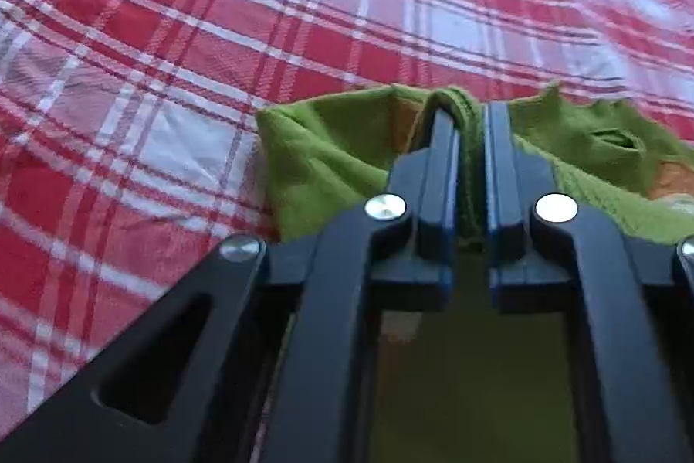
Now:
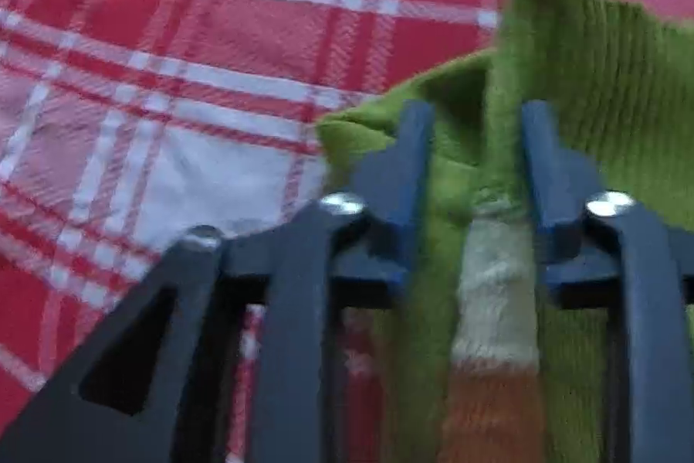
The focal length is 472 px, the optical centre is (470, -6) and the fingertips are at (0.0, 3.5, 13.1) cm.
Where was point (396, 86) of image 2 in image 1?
[298, 102]
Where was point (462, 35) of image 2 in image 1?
[334, 83]
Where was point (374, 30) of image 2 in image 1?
[285, 71]
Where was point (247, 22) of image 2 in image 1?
[214, 51]
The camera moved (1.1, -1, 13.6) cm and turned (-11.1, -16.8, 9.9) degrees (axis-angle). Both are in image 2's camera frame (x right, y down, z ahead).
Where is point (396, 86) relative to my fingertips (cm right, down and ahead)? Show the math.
Same point in image 1: (298, 102)
Lens distortion: too large to triangulate
Depth by eye ≈ 14.5 cm
Right of the camera = (x − centre x) × depth ÷ focal length = (396 − 470) × 14.5 ÷ 472 = -2.3 cm
Down from the camera = (y − centre y) × depth ÷ focal length = (86 − (-6)) × 14.5 ÷ 472 = 2.8 cm
Offset = (right, down, depth) − fingertips = (-2.3, 2.8, 14.5) − (0.0, 3.5, 13.1) = (-2.3, -0.7, 1.4) cm
Would the fingertips close on that exact spot? no
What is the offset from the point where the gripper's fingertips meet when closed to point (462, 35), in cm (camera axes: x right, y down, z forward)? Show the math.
Same point in image 1: (334, 83)
Lens distortion: too large to triangulate
Depth by eye ≈ 17.6 cm
Right of the camera = (x − centre x) × depth ÷ focal length = (462 − 470) × 17.6 ÷ 472 = -0.3 cm
Down from the camera = (y − centre y) × depth ÷ focal length = (35 − (-6)) × 17.6 ÷ 472 = 1.5 cm
Offset = (right, down, depth) − fingertips = (-0.3, 1.5, 17.6) − (0.0, 3.5, 13.1) = (-0.3, -2.0, 4.5) cm
Would the fingertips close on that exact spot? no
